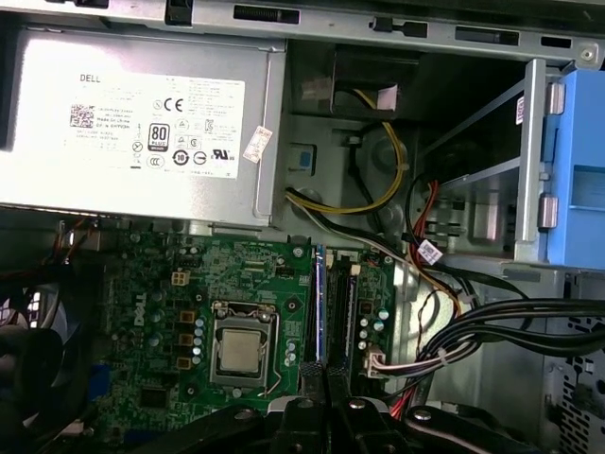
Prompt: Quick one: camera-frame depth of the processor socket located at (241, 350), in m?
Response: It's roughly 0.293 m from the lens.

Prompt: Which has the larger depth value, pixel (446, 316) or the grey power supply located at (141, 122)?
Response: My answer is pixel (446, 316).

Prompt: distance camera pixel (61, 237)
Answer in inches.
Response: Pixel (61, 237) sits about 9.8 in away.

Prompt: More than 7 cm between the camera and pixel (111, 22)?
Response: Yes

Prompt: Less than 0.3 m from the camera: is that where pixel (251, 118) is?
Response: Yes

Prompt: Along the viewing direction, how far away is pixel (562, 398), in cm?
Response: It's 30.7 cm away.

